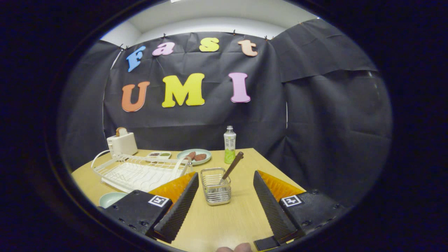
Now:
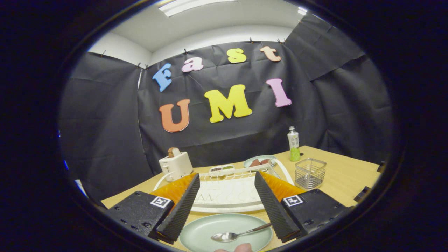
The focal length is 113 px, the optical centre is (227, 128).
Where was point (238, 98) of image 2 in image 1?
[194, 87]
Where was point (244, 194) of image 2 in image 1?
[156, 184]
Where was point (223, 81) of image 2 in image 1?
[184, 68]
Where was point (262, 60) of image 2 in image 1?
[235, 53]
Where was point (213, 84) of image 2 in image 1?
[174, 69]
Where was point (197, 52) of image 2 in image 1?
[174, 37]
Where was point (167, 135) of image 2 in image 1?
[123, 114]
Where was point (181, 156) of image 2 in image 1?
[124, 137]
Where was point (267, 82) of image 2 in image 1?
[230, 75]
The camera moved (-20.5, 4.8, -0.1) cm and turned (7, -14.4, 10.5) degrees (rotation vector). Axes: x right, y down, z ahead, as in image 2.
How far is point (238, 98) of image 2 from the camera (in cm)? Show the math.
Same point in image 1: (194, 87)
Lens distortion: too large to triangulate
Depth by eye ≈ 93.2 cm
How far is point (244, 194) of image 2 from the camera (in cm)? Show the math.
Same point in image 1: (156, 184)
Lens distortion: too large to triangulate
Depth by eye ≈ 32.5 cm
